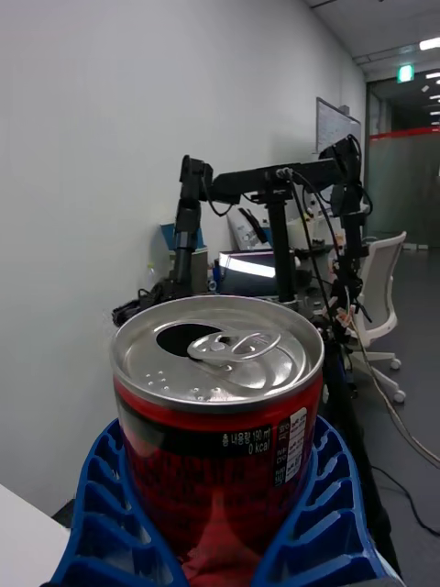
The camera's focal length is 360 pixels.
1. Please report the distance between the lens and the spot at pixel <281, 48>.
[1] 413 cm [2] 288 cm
2
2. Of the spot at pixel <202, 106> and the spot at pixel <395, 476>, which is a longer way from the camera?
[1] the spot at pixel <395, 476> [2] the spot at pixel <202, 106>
2
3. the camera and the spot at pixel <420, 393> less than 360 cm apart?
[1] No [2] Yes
2
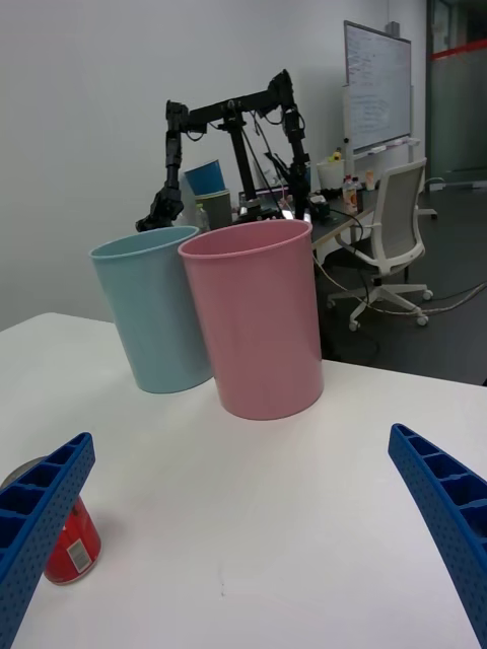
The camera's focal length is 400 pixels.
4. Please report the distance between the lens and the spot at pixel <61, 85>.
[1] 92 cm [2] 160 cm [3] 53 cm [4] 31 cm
2
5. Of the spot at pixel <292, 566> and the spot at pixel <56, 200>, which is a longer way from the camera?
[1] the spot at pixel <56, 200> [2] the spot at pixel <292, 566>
1
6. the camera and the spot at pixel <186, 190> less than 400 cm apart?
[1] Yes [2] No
1
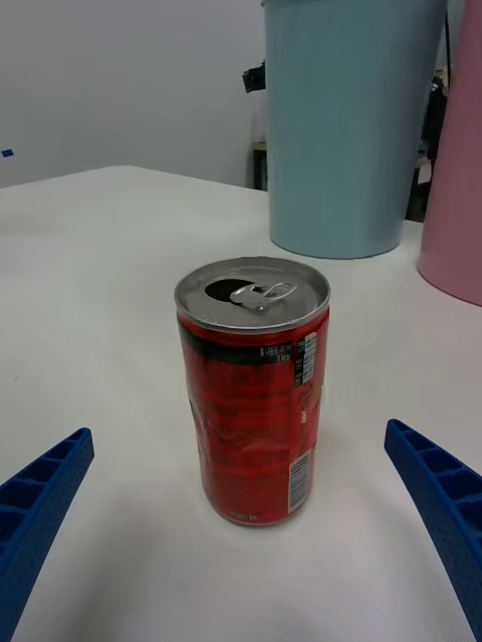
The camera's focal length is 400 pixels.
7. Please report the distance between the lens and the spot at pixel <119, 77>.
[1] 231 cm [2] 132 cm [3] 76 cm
2
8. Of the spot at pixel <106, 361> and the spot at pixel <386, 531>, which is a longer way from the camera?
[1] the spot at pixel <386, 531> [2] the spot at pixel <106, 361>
2
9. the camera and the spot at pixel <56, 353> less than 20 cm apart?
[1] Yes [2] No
2
